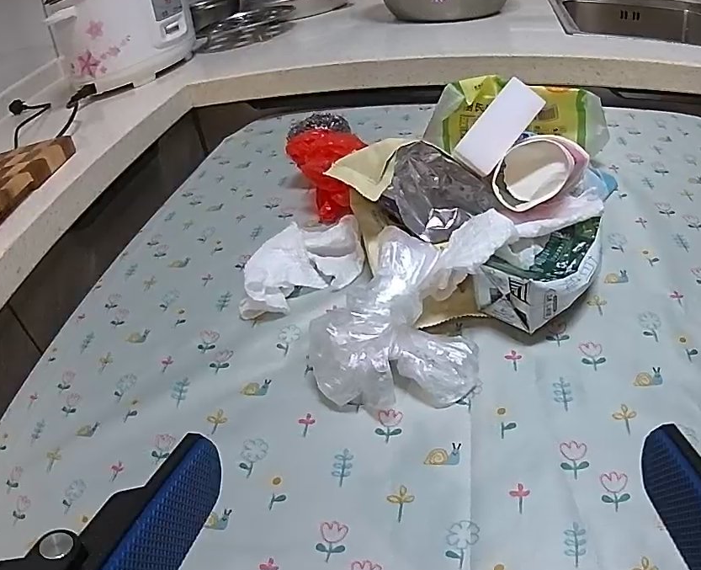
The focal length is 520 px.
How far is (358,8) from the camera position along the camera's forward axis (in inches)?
37.41

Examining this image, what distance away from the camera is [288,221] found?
0.503 metres

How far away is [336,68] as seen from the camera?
2.175 ft

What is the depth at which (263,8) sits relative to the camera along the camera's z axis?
0.939 m

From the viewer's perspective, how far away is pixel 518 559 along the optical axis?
221 millimetres

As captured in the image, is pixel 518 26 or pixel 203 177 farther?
pixel 518 26

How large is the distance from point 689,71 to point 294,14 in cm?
74.5

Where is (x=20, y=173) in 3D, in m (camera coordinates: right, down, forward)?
(-0.400, -0.128, 0.519)

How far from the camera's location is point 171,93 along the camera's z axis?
2.308 feet

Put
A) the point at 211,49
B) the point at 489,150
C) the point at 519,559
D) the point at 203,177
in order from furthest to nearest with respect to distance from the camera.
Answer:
the point at 211,49, the point at 203,177, the point at 489,150, the point at 519,559

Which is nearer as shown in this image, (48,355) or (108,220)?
(48,355)

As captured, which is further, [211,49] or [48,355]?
[211,49]

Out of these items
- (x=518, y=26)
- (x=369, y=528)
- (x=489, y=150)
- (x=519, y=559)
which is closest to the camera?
(x=519, y=559)

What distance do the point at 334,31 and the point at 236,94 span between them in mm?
233

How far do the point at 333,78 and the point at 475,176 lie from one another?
392 mm

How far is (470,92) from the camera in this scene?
47.0 cm

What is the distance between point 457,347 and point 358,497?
109 millimetres

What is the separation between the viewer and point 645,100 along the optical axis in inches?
22.60

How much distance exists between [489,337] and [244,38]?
792 mm

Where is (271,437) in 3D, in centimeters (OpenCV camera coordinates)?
(-5.1, 9.4, 31.3)

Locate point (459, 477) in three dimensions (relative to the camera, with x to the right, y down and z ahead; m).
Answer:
(0.057, 0.106, 0.265)

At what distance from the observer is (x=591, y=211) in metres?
0.329

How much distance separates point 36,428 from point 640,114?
736 millimetres
